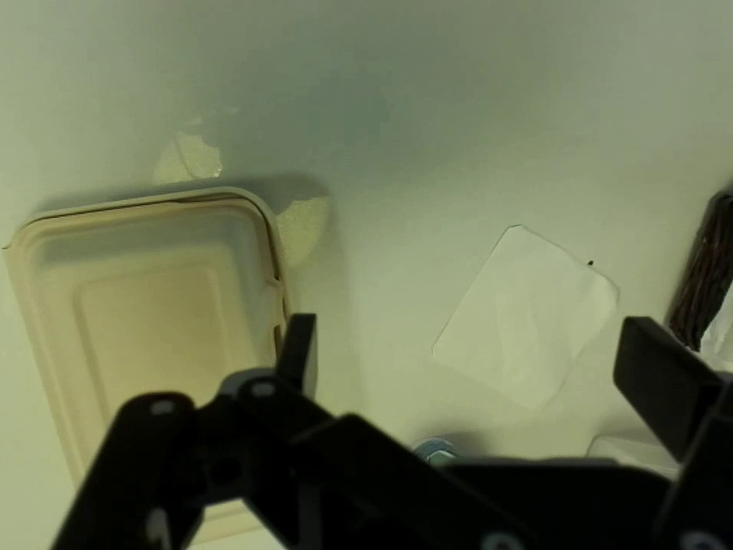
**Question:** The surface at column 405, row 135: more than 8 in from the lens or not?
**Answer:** Yes.

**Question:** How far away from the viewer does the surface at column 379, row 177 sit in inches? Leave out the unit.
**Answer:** 15.8

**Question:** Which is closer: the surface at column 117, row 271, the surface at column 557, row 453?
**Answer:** surface at column 117, row 271

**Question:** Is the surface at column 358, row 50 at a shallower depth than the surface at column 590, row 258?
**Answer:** Yes.

